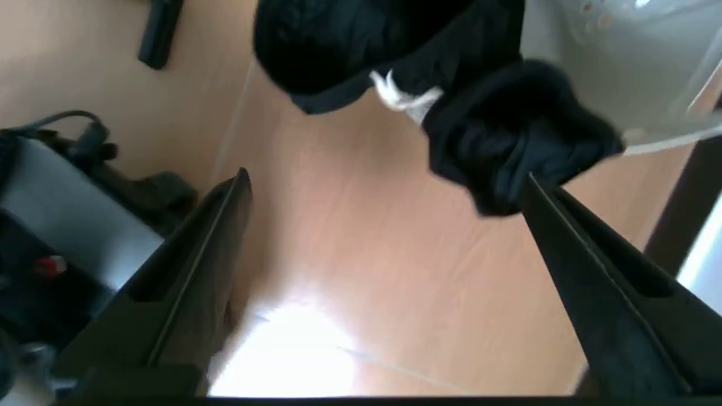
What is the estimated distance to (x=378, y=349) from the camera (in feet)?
2.396

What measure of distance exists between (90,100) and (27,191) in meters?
0.317

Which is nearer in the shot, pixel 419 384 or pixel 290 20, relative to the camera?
pixel 290 20

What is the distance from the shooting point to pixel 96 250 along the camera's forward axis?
1.559 ft

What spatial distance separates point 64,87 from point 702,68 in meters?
0.990

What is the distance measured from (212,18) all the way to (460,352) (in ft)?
2.605

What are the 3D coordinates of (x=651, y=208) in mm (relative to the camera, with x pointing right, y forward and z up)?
(543, 682, -7)

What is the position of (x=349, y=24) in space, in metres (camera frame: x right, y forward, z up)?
(-0.011, 0.347, 0.170)

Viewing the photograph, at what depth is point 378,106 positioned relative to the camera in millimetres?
678

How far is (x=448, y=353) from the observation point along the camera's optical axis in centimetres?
72.5

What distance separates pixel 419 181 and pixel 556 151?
0.350m

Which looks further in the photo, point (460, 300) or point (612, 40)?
point (460, 300)

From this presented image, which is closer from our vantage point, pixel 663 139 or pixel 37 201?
pixel 663 139

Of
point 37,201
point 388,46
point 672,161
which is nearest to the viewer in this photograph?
point 388,46

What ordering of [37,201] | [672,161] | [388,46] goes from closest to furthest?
[388,46] → [37,201] → [672,161]

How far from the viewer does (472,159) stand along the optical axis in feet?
1.248

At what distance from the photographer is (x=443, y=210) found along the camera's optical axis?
695 millimetres

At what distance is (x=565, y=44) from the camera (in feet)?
1.993

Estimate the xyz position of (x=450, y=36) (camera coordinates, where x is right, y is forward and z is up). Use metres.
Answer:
(0.076, 0.307, 0.140)

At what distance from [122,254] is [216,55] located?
1.325ft

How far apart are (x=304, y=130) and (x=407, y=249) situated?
0.300 metres

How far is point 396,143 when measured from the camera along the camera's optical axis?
0.686m

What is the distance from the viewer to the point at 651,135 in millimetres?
358
